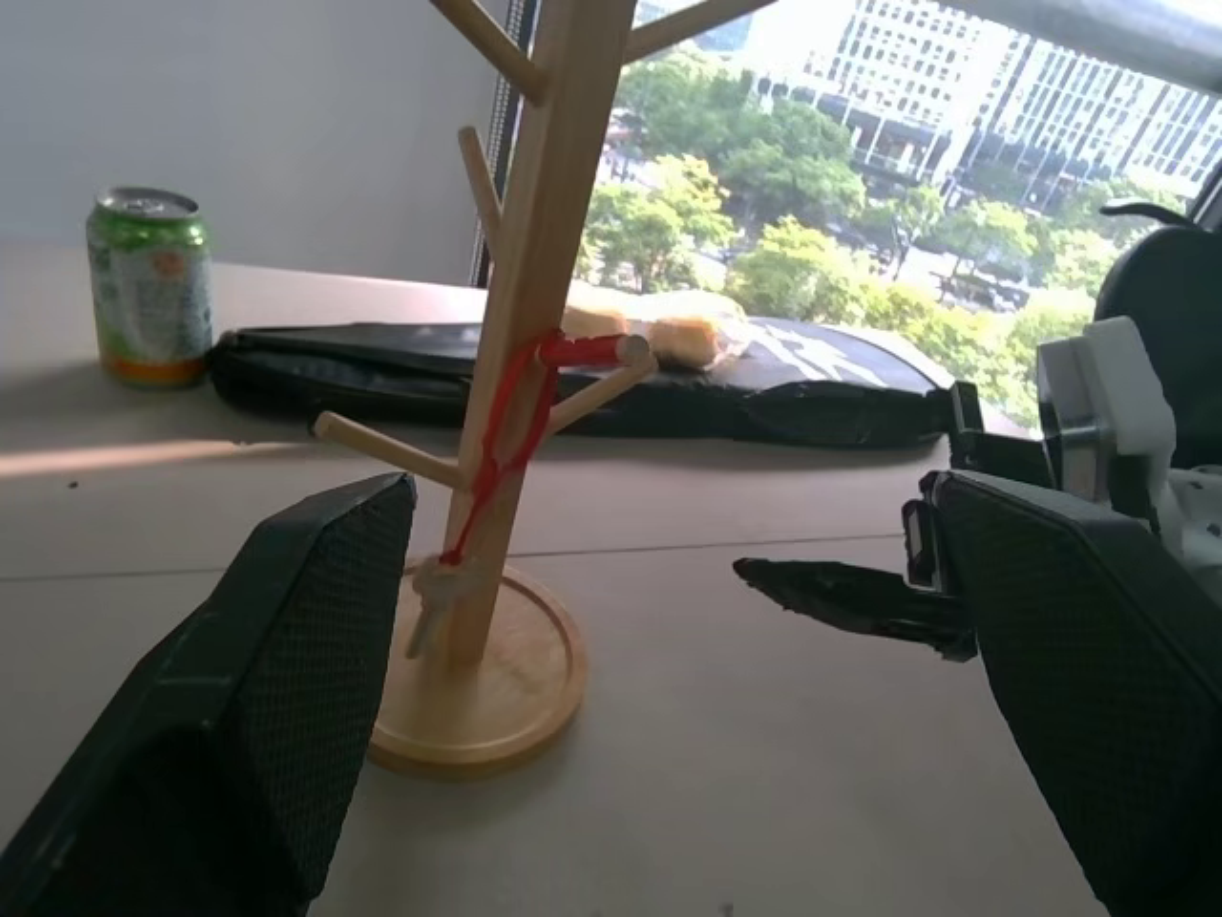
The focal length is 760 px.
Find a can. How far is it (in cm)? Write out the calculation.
Location: (146, 234)
Edge pixels: (145, 188), (153, 385)
Apparent span = √((153 - 145)² + (385 - 188)²) = 197 px
Real span ≈ 11.4 cm
Distance = focal length · real span / apparent span = 760 · 11.4 / 197 = 44.0 cm
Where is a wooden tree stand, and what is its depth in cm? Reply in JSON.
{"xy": [493, 686], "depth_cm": 30.6}
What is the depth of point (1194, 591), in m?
0.07
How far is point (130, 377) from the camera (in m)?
0.44
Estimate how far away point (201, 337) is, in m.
0.46
